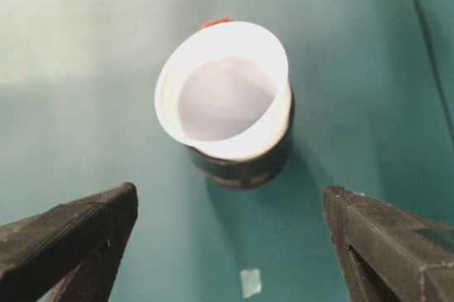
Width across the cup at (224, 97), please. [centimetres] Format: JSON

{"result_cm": 7.5}

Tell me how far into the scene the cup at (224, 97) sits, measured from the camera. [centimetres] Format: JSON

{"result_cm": 32.2}

